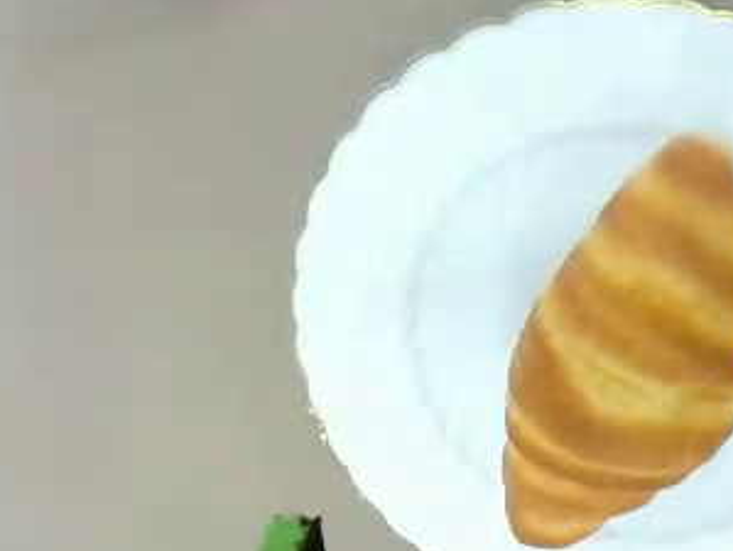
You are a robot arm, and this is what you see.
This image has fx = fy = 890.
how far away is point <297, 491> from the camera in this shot It's about 353mm away.
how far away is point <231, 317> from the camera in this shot It's about 335mm away.
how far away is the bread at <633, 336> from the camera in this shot It's about 224mm away.
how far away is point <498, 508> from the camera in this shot It's about 304mm away.
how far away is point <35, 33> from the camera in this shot It's about 330mm away.
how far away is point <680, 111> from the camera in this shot It's about 232mm away.
